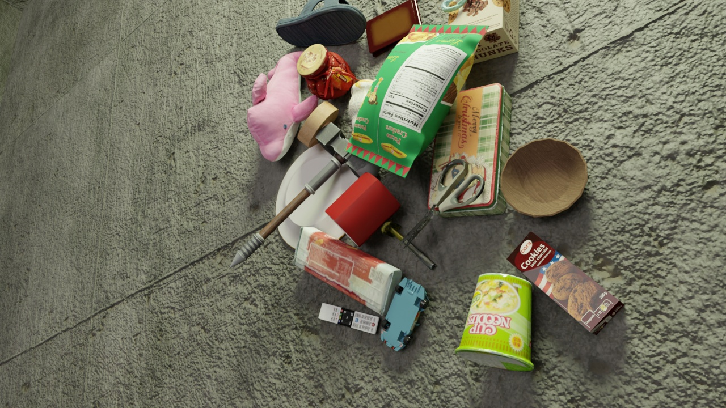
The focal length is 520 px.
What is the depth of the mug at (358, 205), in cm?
87.9
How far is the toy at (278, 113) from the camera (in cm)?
109.2
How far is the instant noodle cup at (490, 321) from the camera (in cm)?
68.0
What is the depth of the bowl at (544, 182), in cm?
73.0
